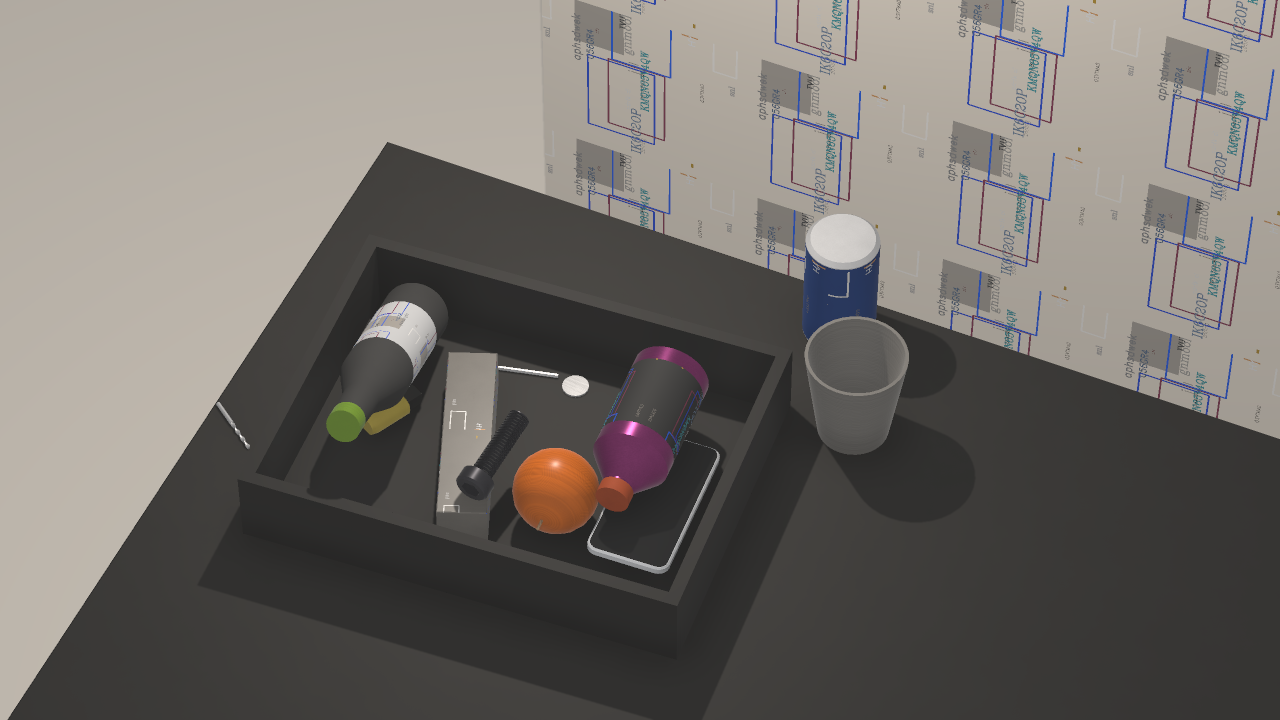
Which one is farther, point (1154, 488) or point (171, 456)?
point (171, 456)

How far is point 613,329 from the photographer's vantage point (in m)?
4.269

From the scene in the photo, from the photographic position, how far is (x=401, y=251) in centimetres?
429.7

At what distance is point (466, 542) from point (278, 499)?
173 mm

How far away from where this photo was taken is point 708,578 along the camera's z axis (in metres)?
4.134

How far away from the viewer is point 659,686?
4.077m

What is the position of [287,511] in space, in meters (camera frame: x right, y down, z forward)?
(-0.303, 0.130, 4.136)

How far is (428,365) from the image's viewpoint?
14.122 ft

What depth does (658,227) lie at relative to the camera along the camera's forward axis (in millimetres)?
4996

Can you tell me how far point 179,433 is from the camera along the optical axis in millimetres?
5060

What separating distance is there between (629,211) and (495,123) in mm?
398

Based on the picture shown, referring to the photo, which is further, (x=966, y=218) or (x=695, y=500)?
(x=966, y=218)

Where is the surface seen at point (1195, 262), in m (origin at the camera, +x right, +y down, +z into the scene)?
(0.540, -0.095, 4.686)

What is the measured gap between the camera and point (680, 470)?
13.790 ft

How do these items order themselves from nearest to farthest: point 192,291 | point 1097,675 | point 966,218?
point 1097,675
point 966,218
point 192,291

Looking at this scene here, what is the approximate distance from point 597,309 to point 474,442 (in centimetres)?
16.9

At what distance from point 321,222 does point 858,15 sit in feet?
2.792

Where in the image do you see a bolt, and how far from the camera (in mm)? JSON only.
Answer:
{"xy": [492, 457], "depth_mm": 4152}
